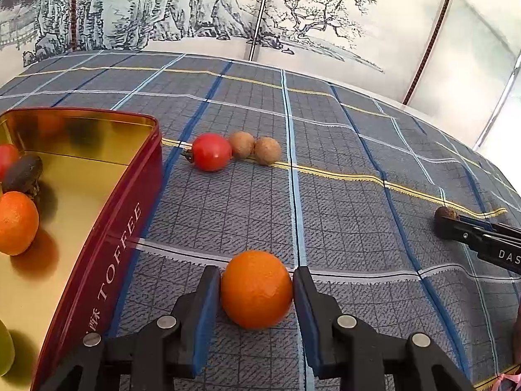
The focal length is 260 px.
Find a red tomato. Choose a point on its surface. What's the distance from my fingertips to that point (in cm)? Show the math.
Where the fingertips would meet: pixel (257, 275), depth ≈ 13.1 cm
Red tomato: pixel (211, 152), depth ≈ 18.9 cm
Ahead = object depth - fingertip depth = 18.9 - 13.1 = 5.8 cm
Right of the fingertips ≈ -3.4 cm
Down from the fingertips ≈ -7.7 cm
Distance = √(ahead² + right² + down²) = √(5.8² + (-3.4)² + (-7.7)²) = 10.2 cm
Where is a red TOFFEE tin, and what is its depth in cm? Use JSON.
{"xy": [110, 258], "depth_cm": 10.5}
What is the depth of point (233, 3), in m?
0.47
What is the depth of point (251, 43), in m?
0.56
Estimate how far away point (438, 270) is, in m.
0.18
